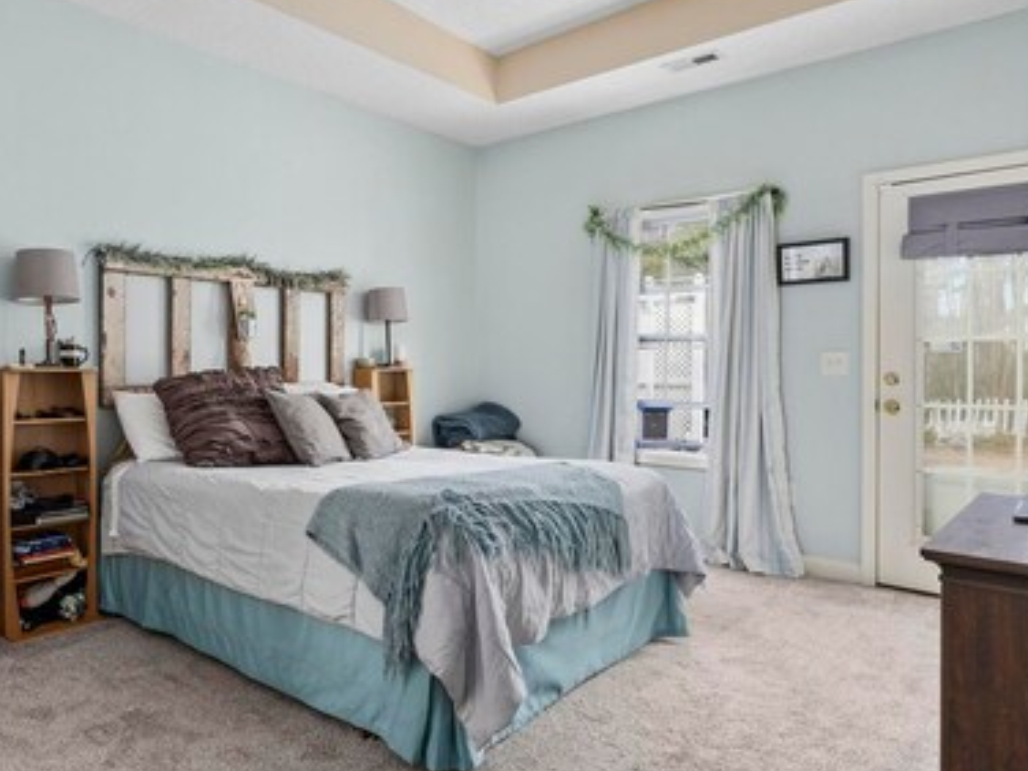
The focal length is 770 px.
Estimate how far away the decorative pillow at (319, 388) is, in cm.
414.3
